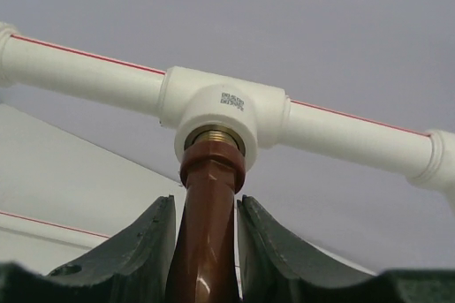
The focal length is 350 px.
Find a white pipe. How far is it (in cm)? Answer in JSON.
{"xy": [314, 129], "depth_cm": 17.7}
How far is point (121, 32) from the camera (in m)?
0.621
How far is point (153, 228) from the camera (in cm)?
10.4
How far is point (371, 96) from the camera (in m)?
0.513
